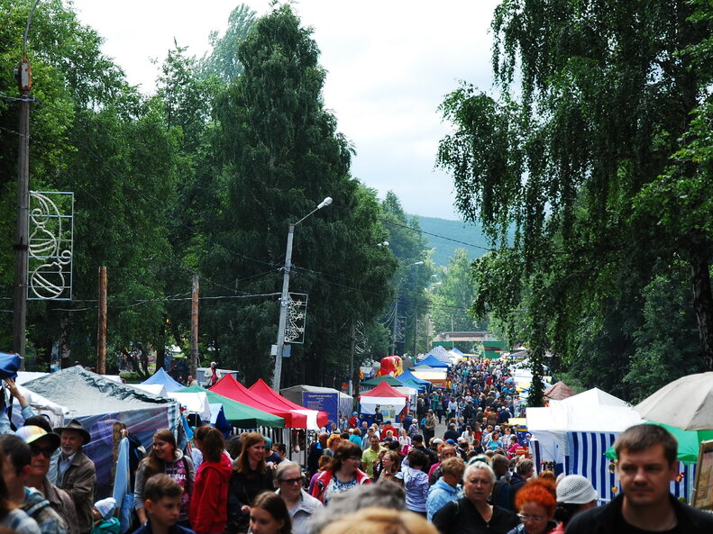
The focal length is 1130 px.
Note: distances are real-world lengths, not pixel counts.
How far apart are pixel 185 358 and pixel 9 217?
32.9 meters

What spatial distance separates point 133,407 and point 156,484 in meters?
10.8

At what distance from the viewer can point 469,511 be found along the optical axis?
7.76m

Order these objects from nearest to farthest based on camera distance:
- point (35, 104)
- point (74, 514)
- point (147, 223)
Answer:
point (74, 514)
point (35, 104)
point (147, 223)

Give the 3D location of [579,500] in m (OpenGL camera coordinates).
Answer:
(1.40, -1.47, -7.16)

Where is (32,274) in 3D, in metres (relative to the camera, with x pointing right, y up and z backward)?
(-6.91, -0.15, -23.76)

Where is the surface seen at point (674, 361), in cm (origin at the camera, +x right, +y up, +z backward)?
(1106, -331, -3984)

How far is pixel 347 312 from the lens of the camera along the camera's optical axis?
5014 cm

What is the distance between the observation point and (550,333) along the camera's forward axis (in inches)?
980

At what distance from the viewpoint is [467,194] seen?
25.0 meters

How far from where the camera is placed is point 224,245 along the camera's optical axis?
5054 cm

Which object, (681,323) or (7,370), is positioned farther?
(681,323)

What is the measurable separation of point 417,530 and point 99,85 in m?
47.9

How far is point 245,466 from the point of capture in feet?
35.2

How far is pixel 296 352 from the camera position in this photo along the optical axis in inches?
2009

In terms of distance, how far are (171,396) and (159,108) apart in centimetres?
3088

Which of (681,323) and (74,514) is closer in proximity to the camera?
(74,514)

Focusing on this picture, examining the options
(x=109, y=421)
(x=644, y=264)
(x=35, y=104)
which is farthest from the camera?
(x=35, y=104)

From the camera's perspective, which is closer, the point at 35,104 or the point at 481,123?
the point at 481,123

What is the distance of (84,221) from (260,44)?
12515 millimetres

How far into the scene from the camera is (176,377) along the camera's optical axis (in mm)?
62105

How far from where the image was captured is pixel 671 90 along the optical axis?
21.7m

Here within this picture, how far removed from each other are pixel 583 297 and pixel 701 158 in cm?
781
